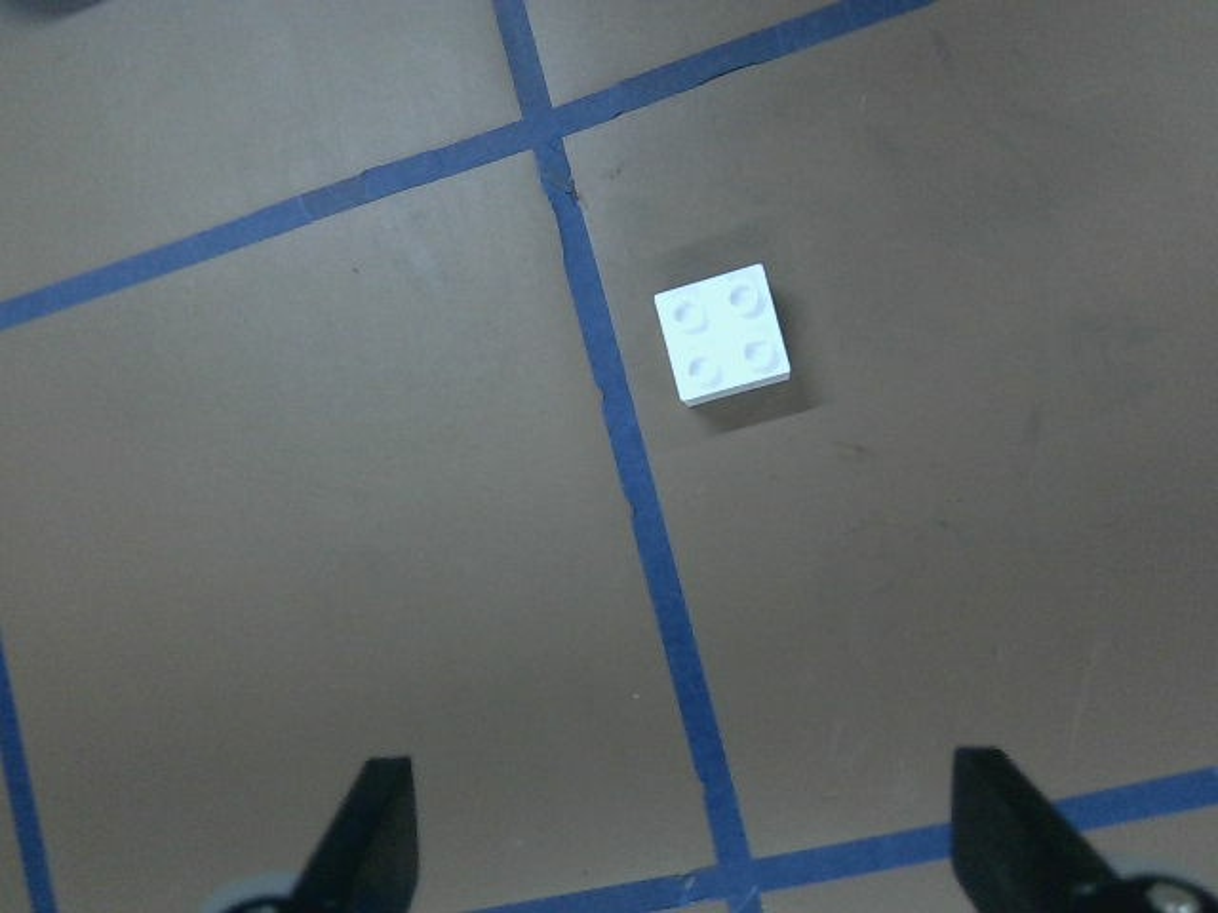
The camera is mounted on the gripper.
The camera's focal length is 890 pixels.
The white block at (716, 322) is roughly 3 cm across.
